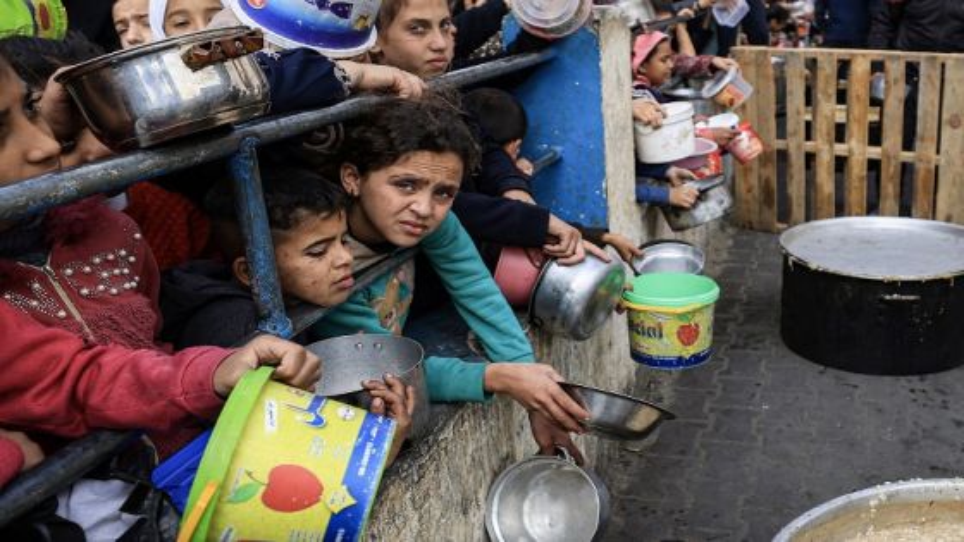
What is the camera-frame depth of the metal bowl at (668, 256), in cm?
442.0
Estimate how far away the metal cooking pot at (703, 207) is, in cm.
479.7
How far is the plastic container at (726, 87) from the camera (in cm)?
585.5
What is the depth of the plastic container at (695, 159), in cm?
485.9
